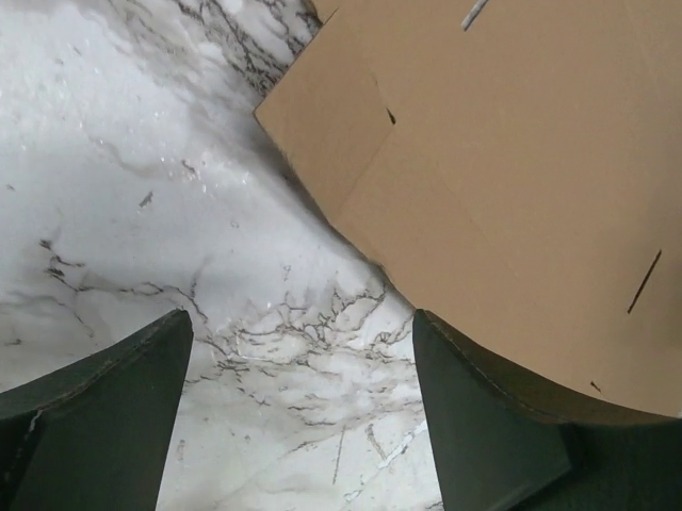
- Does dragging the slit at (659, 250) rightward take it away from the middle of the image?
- Yes.
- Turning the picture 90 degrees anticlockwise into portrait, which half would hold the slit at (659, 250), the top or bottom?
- Top.
